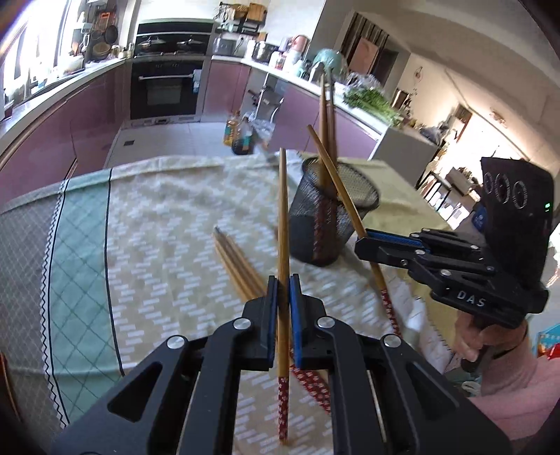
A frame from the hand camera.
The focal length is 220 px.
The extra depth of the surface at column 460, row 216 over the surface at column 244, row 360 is 125 in.
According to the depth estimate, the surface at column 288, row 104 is 50 in from the camera.
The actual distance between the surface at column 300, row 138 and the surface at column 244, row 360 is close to 51 in.
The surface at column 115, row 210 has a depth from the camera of 8 in.
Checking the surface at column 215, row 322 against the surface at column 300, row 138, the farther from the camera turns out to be the surface at column 300, row 138.
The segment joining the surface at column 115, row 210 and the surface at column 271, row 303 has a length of 10 in.
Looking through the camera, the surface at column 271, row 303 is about 4 in away.
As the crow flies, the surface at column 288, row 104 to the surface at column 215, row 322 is 55 in.
